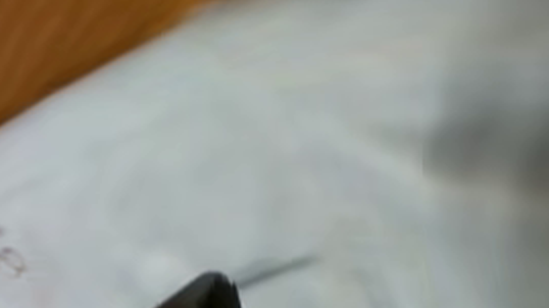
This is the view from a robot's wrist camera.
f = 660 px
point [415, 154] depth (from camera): 168 mm
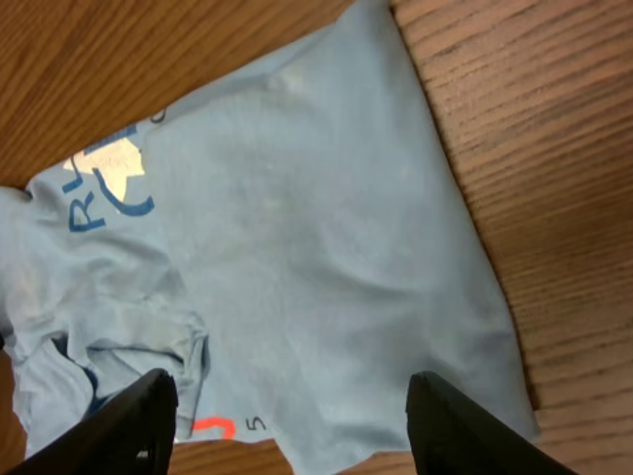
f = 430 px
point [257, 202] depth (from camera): 234 mm
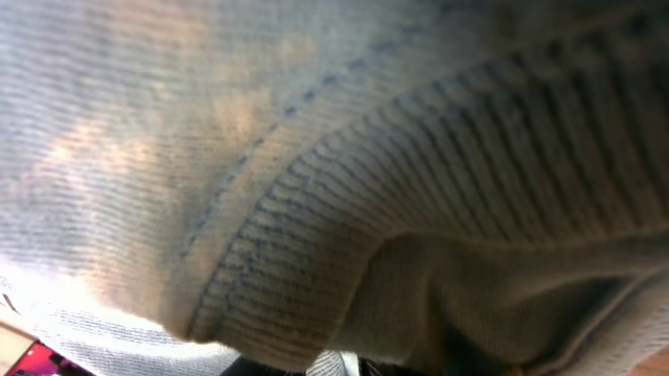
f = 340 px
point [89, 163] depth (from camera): 74 mm
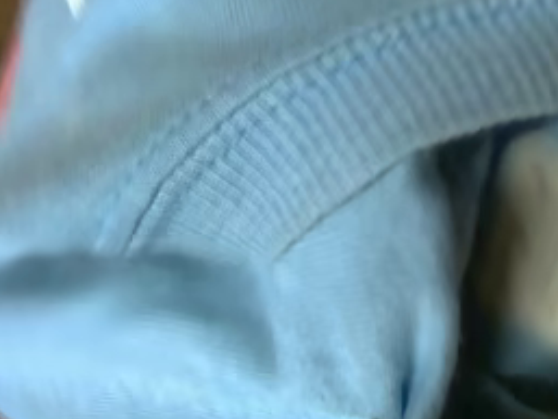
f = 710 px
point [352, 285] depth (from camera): 101 mm
